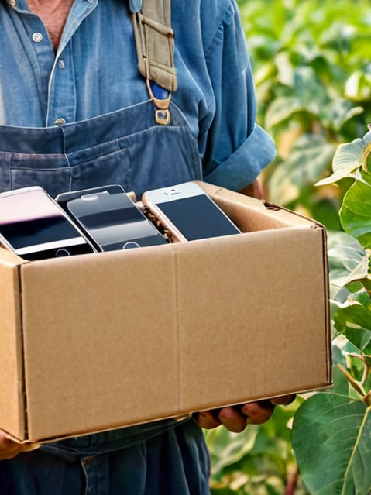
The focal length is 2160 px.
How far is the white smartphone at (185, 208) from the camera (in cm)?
188.6
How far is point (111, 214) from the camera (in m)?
1.85
